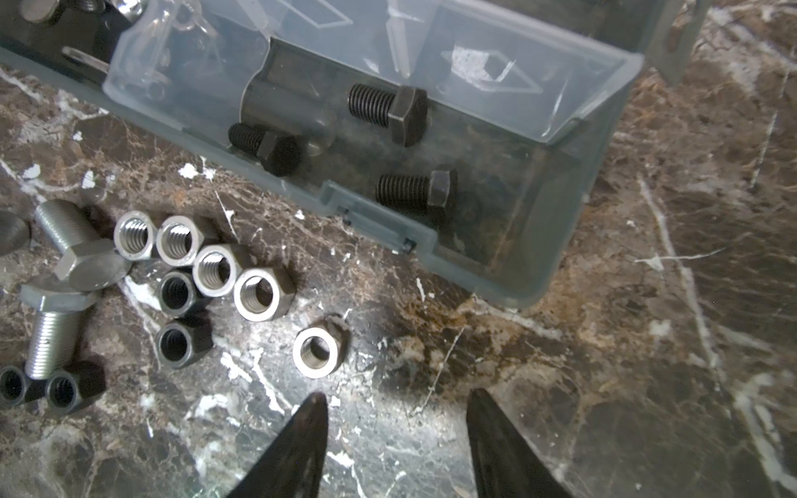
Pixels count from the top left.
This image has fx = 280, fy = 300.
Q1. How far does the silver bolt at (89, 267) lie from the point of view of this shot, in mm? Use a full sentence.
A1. The depth of the silver bolt at (89, 267) is 135 millimetres.

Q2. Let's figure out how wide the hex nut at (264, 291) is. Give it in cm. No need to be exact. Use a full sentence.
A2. The hex nut at (264, 291) is approximately 3 centimetres in width.

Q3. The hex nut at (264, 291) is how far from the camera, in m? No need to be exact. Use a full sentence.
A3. From the viewpoint of this photo, the hex nut at (264, 291) is 0.14 metres away.

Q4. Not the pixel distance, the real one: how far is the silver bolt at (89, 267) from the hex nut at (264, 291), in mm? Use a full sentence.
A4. Measured point to point, the silver bolt at (89, 267) and the hex nut at (264, 291) are 82 millimetres apart.

